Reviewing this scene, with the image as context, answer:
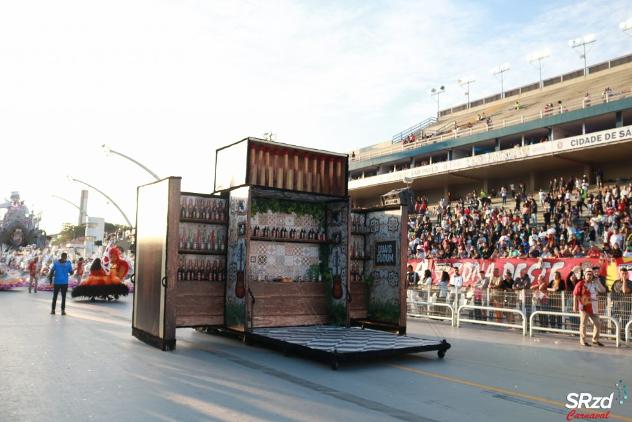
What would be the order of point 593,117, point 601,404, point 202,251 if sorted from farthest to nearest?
point 593,117, point 202,251, point 601,404

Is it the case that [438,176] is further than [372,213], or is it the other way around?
[438,176]

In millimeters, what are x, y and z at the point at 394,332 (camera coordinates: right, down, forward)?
(1906, 2956, 12714)

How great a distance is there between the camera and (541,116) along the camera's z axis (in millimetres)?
38031

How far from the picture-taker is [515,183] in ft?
133

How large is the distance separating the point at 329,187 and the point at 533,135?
104ft

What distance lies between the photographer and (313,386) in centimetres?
724

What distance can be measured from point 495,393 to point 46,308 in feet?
52.8

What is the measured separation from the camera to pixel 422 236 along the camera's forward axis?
33.1 metres

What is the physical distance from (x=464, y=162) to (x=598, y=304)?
27.6 meters

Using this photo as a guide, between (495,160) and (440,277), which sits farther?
(495,160)

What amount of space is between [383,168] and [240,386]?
45.4m

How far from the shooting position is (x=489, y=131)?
41.0 metres

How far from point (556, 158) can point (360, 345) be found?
30.5m

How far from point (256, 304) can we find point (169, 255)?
2375 millimetres

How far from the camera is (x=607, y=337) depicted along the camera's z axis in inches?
532

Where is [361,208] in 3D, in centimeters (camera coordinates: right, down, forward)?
(121, -6, 1399)

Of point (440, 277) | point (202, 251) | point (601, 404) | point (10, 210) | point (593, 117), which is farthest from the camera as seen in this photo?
point (10, 210)

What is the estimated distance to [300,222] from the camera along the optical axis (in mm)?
13197

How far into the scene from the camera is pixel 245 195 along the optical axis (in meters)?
11.3

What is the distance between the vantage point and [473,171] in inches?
1602

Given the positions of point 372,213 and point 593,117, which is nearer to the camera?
point 372,213

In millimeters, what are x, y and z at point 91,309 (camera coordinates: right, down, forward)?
(-8083, 3549, 18937)
